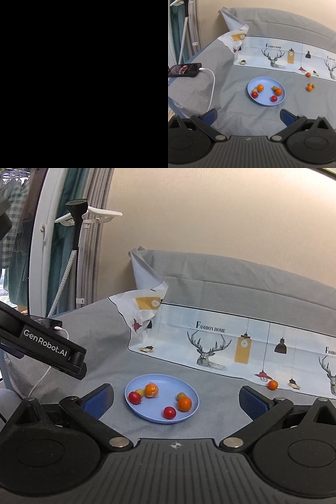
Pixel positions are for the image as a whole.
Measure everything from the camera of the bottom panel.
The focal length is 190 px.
checking depth order, the light blue plate at (191, 412) or the lone orange fruit at (272, 385) nearer the camera? Return JSON.
Answer: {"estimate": "light blue plate"}
checking depth order, the surface at (93, 481) or the garment steamer pole at (75, 245) nearer the camera? Return JSON.
Answer: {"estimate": "surface at (93, 481)"}
checking depth order, the surface at (296, 368) or the surface at (235, 204) nearer the camera? Return JSON.
Answer: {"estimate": "surface at (296, 368)"}
checking depth order, the surface at (302, 355) or the surface at (170, 424) nearer the camera? Return JSON.
Answer: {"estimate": "surface at (170, 424)"}
Guess how far the surface at (149, 360) is from the lens. (in mm) Return JSON.
Answer: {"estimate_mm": 702}
What's the distance to the surface at (275, 232) from the camera position in mm? Return JSON.
Answer: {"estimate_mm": 766}
What distance is there between the lone orange fruit at (272, 385) and the garment steamer pole at (75, 245) in mm? Return JSON.
Answer: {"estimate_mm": 1040}
Find the distance between the surface at (275, 232) and the light blue plate at (191, 412). (in mm) Return JSON.
Answer: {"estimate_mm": 921}
